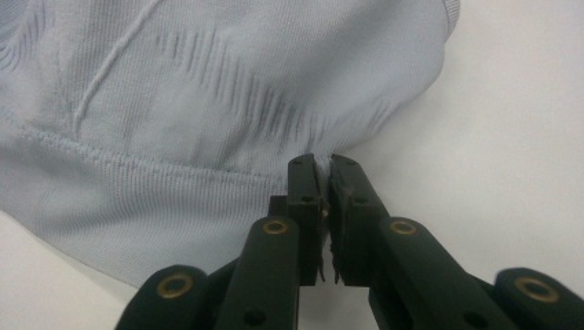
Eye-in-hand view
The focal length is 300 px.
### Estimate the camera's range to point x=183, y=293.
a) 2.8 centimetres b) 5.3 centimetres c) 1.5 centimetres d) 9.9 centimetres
b

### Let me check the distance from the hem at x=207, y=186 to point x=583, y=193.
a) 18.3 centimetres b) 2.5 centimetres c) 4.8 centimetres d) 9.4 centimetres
a

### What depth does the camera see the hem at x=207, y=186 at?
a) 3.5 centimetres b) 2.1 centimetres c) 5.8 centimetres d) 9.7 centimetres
d

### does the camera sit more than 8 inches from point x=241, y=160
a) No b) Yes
a

